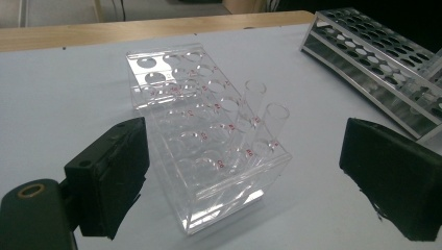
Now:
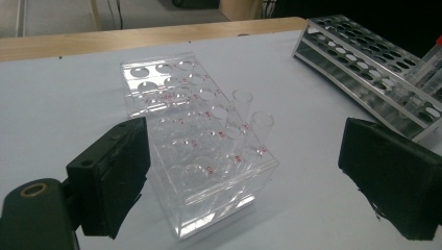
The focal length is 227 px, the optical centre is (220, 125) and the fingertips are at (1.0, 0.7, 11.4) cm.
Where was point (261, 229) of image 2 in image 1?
[269, 225]
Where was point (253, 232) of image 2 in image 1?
[262, 229]
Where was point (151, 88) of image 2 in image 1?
[158, 79]
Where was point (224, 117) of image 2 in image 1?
[235, 109]
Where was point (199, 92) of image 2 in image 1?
[208, 84]
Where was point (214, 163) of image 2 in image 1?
[224, 156]
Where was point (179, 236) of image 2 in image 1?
[187, 232]
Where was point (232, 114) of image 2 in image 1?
[243, 106]
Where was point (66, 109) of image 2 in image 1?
[70, 101]
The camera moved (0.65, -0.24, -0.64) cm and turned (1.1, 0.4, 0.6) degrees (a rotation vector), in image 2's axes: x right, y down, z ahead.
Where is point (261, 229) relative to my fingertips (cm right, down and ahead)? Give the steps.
Same point in image 1: (269, 225)
Lens distortion: small
With the camera's turn undone = (269, 225) rotated by (-1.1, -0.4, -0.6) degrees = (269, 230)
Parallax in x = 269 - 261 = 8 px, too small to triangulate
Depth by eye ~ 20.6 cm
Right of the camera ~ 3.7 cm
Down from the camera ~ 9.6 cm
Offset = (right, down, depth) - fingertips = (3.7, 9.6, 20.6) - (1.0, 0.7, 11.4) = (2.7, 8.9, 9.2) cm
Is that point where the fingertips would close? no
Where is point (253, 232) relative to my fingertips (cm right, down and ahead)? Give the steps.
Same point in image 1: (262, 229)
Lens distortion: small
With the camera's turn undone = (262, 229) rotated by (-1.1, -0.4, -0.6) degrees = (262, 234)
Parallax in x = 262 - 253 = 9 px, too small to triangulate
Depth by eye ~ 20.3 cm
Right of the camera = (x - centre x) * depth / focal length = (253 - 220) * 20.3 / 227 = 3.0 cm
Down from the camera = (y - centre y) * depth / focal length = (232 - 125) * 20.3 / 227 = 9.6 cm
Offset = (right, down, depth) - fingertips = (3.0, 9.6, 20.3) - (1.0, 0.7, 11.4) = (2.0, 8.9, 8.9) cm
Is that point where the fingertips would close? no
